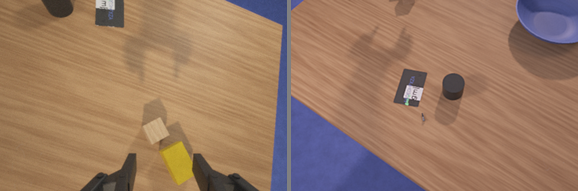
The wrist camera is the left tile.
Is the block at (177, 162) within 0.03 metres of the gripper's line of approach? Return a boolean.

False

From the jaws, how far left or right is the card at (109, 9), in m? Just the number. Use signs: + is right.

-0.099

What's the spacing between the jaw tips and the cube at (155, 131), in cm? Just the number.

8.0

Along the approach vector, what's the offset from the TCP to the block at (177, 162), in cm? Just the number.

6.7

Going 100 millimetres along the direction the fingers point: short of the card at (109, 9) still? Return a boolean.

True

